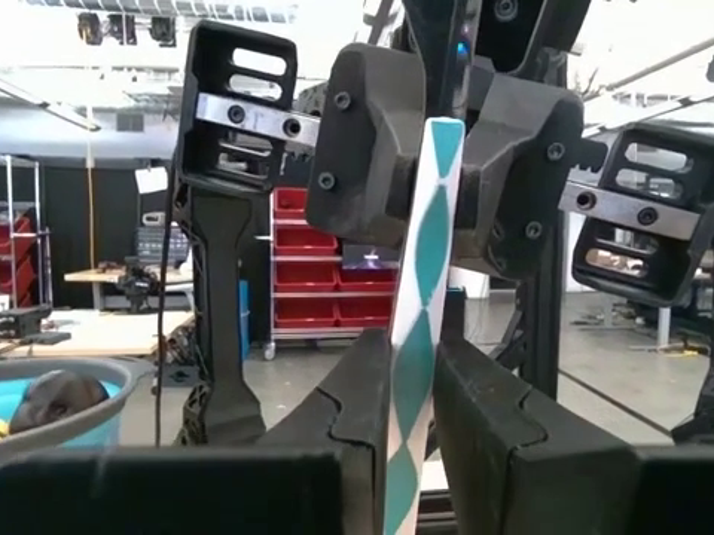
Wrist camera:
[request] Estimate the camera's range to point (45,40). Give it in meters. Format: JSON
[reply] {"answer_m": 3.93}
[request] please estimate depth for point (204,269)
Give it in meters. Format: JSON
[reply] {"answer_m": 0.49}
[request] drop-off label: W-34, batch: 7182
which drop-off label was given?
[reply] the drop-off label is W-34.
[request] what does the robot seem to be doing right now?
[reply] it seems to be holding a long, thin patterned item upright between its gripper fingers.
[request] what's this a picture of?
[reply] it's a close view of a black robot gripper holding a white and teal patterned strip in a workshop-like room.
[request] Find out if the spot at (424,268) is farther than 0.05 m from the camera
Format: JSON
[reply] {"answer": true}
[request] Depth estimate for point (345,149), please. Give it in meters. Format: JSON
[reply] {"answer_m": 0.16}
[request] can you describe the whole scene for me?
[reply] black gripper fingers are closed around a long white strip with teal diamond shapes, with more black robot hardware right behind it. a grey tub with a blue inside sits at the left. the background looks like a workshop, with red bins on a rack, tables and a concrete-looking floor.
